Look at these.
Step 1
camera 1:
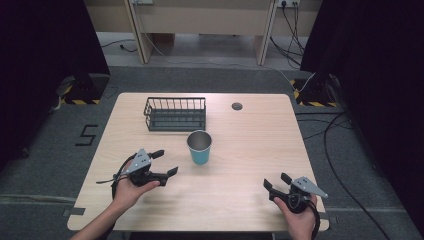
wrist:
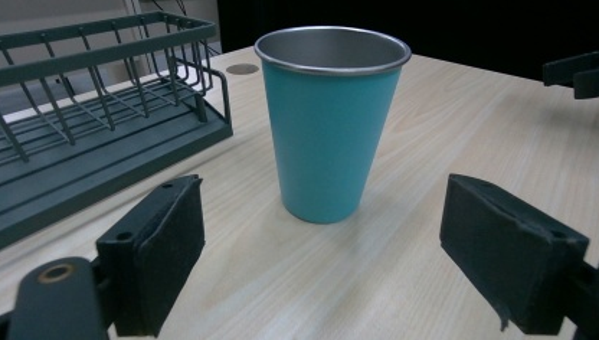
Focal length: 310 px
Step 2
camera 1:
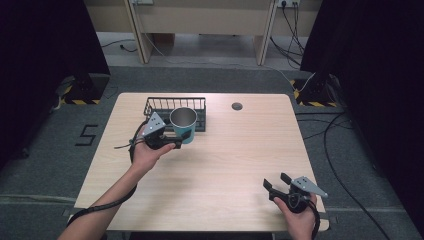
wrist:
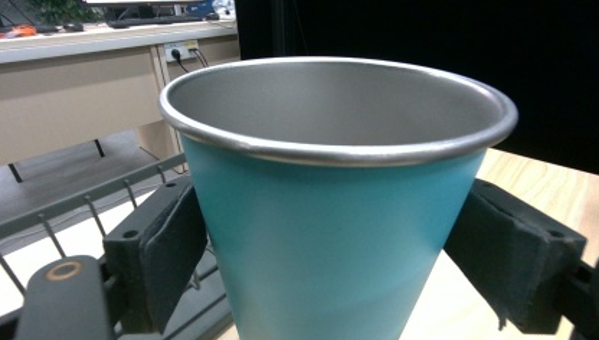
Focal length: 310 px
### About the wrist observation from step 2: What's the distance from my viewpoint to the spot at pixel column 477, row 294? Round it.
0.25 m

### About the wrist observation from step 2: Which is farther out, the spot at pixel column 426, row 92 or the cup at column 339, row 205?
The spot at pixel column 426, row 92

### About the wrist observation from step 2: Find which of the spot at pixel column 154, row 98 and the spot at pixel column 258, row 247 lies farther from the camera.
The spot at pixel column 154, row 98

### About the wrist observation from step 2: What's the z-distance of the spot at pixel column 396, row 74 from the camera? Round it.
0.11 m

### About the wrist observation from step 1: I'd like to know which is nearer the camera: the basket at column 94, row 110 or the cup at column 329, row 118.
The cup

